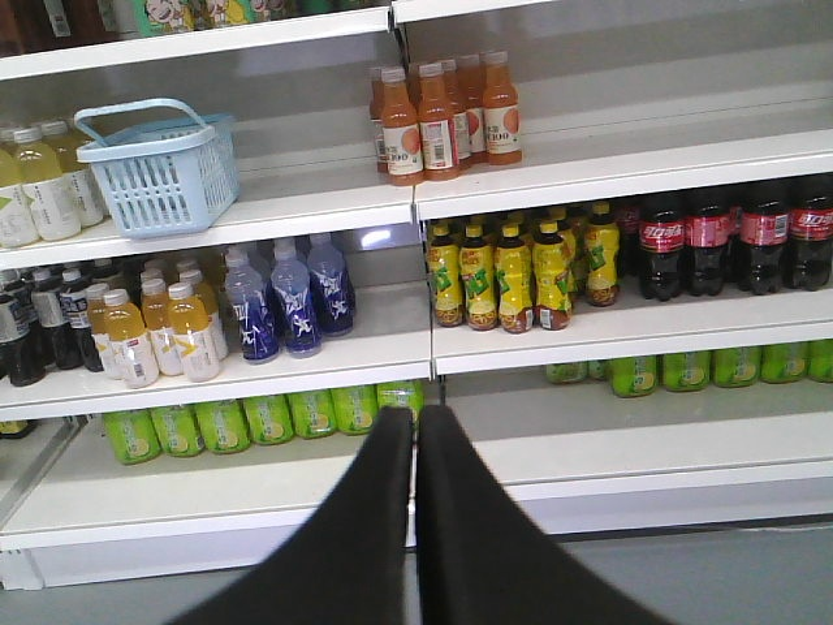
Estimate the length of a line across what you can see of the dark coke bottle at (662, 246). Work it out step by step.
True size ≈ 7.4 cm
Edge pixels: (641, 246), (682, 246)
Size in the image = 682 − 641 = 41 px
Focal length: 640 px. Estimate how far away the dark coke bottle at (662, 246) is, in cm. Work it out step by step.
Distance = focal length × true size / size in the image = 640 × 7.4 / 41 = 115.5 cm
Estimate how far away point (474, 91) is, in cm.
120.8
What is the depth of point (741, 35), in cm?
126.1
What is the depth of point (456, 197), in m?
1.052
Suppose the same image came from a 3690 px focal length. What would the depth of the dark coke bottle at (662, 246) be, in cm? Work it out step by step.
Distance = focal length × true size / size in the image = 3690 × 7.4 / 41 = 666.0 cm
